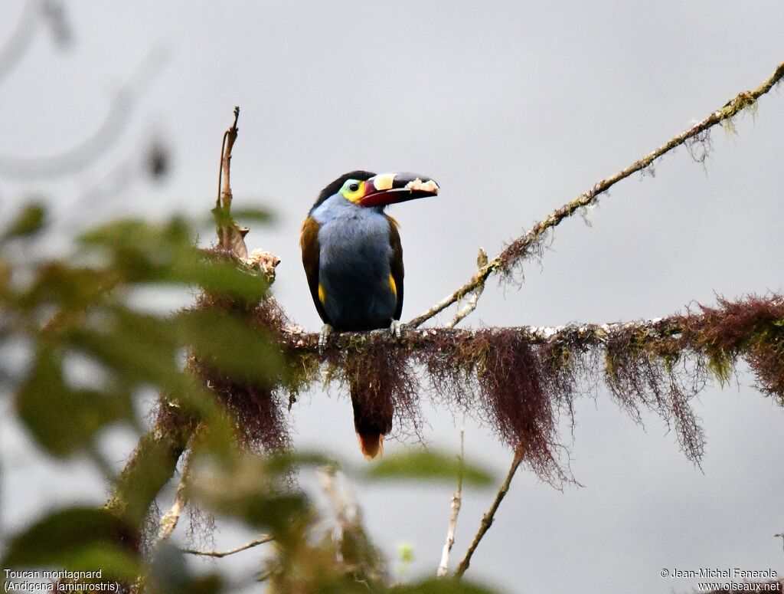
Is it the toucan at (360, 271) or the bare twig at (453, 508) that's closer to the camera? Answer in a sentence.
Answer: Looking at the toucan at (360, 271) and the bare twig at (453, 508), the camera sits closer to the bare twig.
Is the toucan at (360, 271) more than 0.06 m in width?
Answer: yes
What length does the bare twig at (453, 508) have? No need to be exact. Answer in a sentence.
Answer: Based on the photo, the length of the bare twig at (453, 508) is estimated at 0.2 m.
